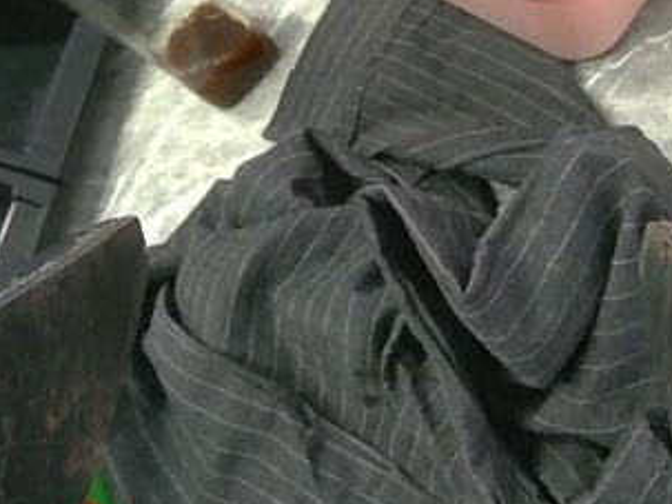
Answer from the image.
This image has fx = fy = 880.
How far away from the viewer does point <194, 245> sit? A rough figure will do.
about 444 mm
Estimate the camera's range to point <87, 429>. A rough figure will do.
about 134 mm
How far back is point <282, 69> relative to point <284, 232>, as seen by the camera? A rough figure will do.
about 117 mm
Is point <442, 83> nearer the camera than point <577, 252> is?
no
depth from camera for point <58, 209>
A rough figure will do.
about 572 mm
